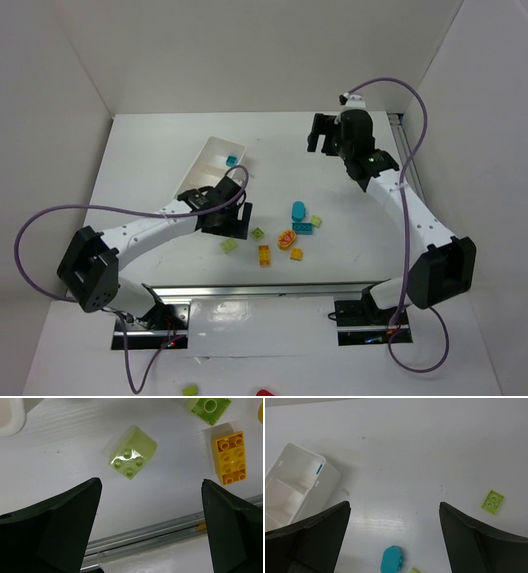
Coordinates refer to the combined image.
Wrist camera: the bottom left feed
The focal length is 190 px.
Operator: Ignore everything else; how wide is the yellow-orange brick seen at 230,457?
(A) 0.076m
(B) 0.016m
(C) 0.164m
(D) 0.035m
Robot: (D)
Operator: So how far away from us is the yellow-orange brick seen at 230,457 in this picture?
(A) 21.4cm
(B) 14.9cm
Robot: (A)
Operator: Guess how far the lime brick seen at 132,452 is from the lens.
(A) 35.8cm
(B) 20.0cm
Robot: (B)
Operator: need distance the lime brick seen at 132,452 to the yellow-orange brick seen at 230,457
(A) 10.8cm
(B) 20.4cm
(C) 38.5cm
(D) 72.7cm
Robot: (A)
